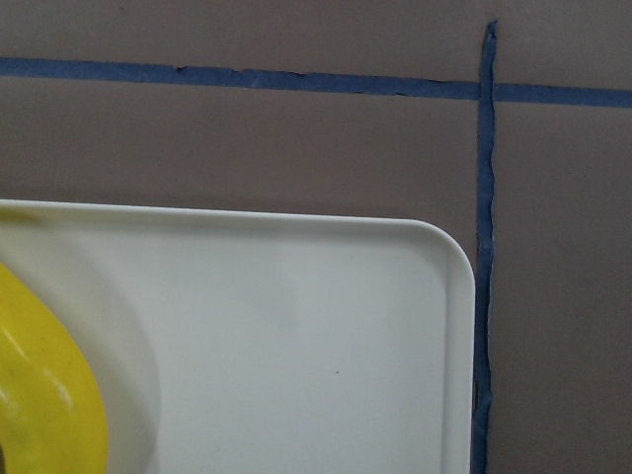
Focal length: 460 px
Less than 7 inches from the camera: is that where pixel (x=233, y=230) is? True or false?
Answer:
false
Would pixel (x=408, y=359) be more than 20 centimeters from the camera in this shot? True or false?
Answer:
true
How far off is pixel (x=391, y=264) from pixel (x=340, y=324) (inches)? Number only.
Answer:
1.6
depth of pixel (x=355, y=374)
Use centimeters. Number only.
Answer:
23.9
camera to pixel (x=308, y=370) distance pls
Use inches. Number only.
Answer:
9.4
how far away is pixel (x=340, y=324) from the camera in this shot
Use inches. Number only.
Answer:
9.4
